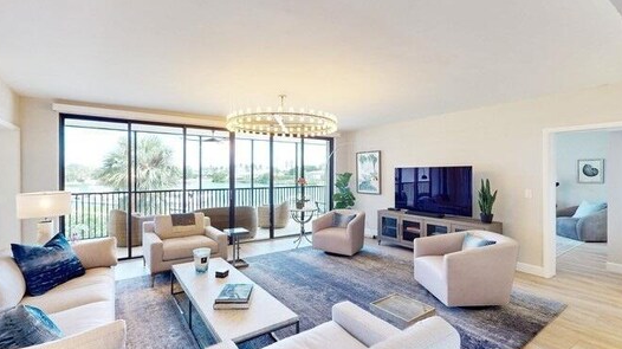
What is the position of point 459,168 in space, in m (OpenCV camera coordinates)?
(2.27, -0.09, 4.78)

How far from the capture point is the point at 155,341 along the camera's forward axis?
2.38 meters

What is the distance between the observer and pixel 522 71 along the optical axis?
3.08 metres

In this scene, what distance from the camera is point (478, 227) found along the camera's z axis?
432 centimetres

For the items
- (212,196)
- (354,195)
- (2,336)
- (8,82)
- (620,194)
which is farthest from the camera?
(354,195)

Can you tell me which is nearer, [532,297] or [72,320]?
[72,320]

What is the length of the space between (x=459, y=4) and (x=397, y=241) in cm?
425

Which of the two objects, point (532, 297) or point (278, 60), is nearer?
point (278, 60)

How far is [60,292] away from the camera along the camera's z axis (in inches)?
89.3

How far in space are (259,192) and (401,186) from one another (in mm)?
2826

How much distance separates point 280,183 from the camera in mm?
6429

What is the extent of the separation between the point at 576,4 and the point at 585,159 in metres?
6.70

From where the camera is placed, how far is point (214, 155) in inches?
215

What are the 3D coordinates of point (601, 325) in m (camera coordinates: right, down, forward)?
(2.59, 1.36, 2.85)

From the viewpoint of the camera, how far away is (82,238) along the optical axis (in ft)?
15.3

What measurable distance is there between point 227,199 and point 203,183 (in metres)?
0.59

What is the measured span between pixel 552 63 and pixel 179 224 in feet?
15.1

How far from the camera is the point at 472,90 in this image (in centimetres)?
376

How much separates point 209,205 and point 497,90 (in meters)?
4.93

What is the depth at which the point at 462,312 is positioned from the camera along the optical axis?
118 inches

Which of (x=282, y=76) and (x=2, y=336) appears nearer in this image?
(x=2, y=336)

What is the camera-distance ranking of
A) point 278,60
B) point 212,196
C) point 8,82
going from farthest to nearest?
point 212,196 > point 8,82 > point 278,60

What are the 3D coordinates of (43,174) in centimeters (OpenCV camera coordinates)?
(-368, 0, 389)
